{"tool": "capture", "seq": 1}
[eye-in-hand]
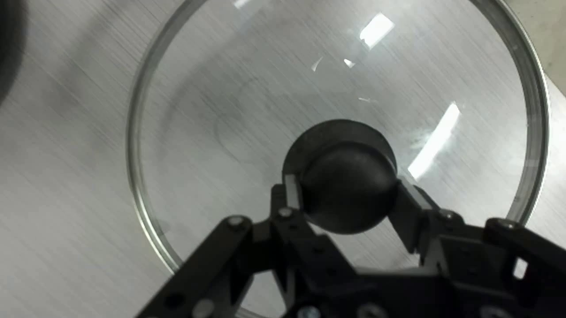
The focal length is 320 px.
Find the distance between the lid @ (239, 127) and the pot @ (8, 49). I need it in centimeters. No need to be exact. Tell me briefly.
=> roughly 21 cm
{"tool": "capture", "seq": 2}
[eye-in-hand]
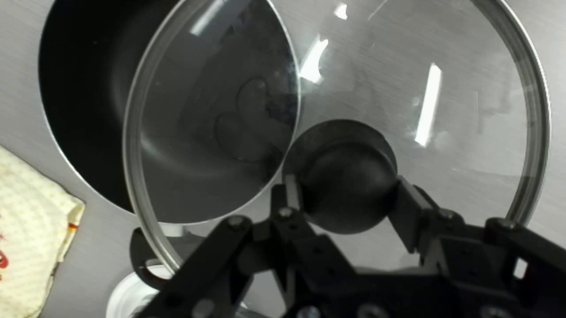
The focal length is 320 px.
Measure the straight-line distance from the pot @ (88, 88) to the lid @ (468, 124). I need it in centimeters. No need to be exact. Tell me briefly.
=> 42 cm or so.
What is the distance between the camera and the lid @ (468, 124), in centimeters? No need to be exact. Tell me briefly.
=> Approximately 35 cm.
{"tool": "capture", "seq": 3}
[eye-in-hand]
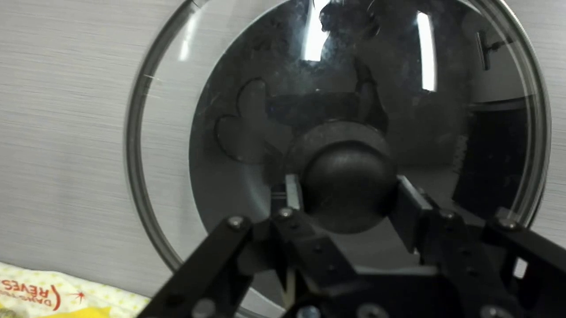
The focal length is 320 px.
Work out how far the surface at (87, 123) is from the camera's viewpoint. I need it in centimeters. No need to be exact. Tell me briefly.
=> About 36 cm from the camera.
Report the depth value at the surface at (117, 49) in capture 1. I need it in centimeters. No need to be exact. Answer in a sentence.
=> That's 27 cm.
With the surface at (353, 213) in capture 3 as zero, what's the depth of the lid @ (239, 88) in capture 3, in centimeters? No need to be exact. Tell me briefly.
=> Roughly 4 cm.
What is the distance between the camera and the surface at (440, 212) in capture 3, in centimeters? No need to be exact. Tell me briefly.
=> 13 cm or so.
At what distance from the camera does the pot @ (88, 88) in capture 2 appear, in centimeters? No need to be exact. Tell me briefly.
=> Roughly 36 cm.
